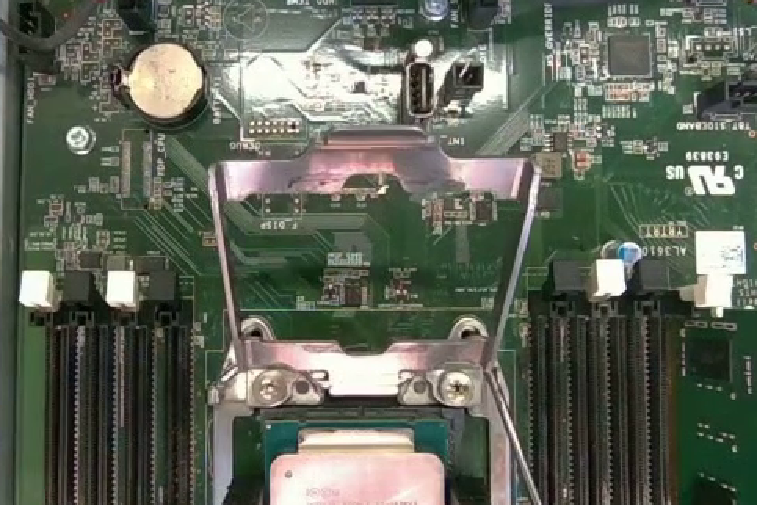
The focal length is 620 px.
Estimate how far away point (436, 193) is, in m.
0.16
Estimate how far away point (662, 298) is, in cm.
15.2
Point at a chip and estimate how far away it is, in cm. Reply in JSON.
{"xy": [629, 50], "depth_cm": 16.4}
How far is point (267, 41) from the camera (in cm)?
16.6
